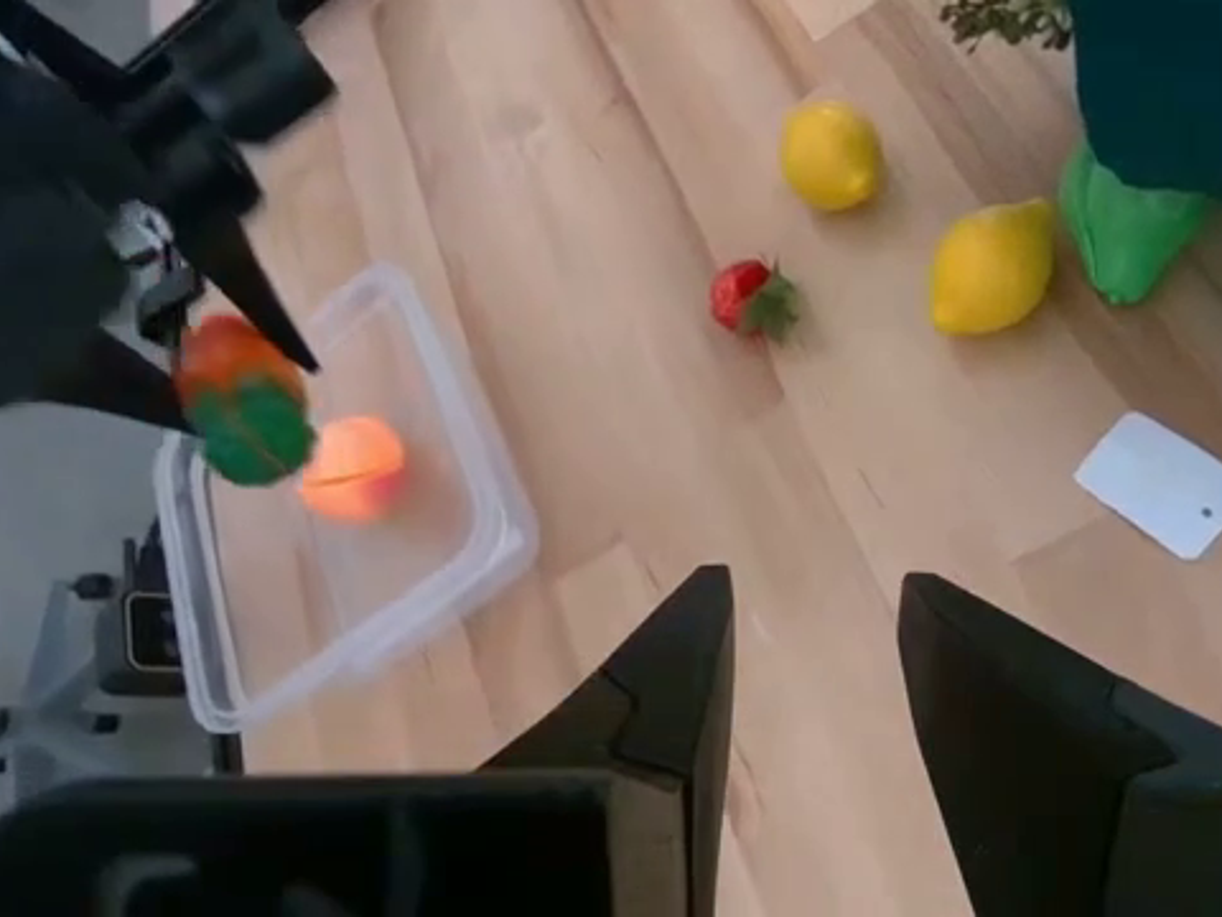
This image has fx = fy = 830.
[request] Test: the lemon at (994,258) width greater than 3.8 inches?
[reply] No.
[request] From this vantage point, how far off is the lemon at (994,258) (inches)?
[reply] 11.7 inches.
